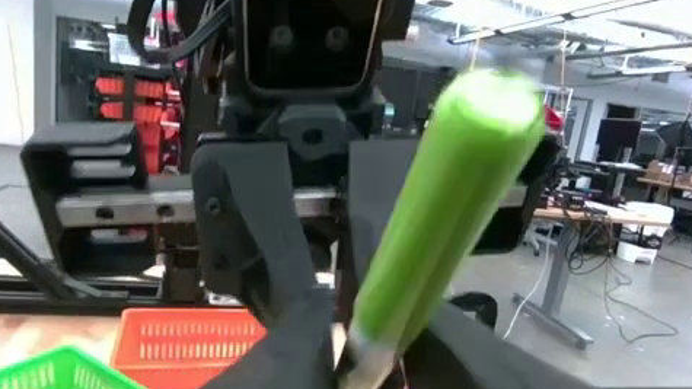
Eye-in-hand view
Operator: Which is closer to where the photo was taken from, the surface at (611,380) or the barrel at (359,356)?
A. the barrel at (359,356)
B. the surface at (611,380)
Robot: A
Operator: Between the surface at (347,198) and the surface at (121,287), which is at greater depth?
A. the surface at (347,198)
B. the surface at (121,287)
Robot: B
Operator: does the surface at (19,284) sit closer to the lens than the surface at (587,274) does
A. No
B. Yes
Robot: B
Operator: What's the depth of the surface at (70,249) in this frame?
A. 11 inches
B. 4 inches
C. 20 inches
D. 6 inches
Robot: D
Operator: How much is the distance from the barrel at (359,356) to the surface at (587,274)?
A. 374 inches
B. 254 inches
C. 116 inches
D. 172 inches
Robot: D
Operator: Tell me the distance from the viewpoint to the surface at (584,309).
A. 69 inches
B. 21 inches
C. 124 inches
D. 38 inches
Robot: C
Operator: How much distance lies between the surface at (611,380) and the surface at (19,284), point to point?
A. 99 inches
B. 190 inches
Robot: A
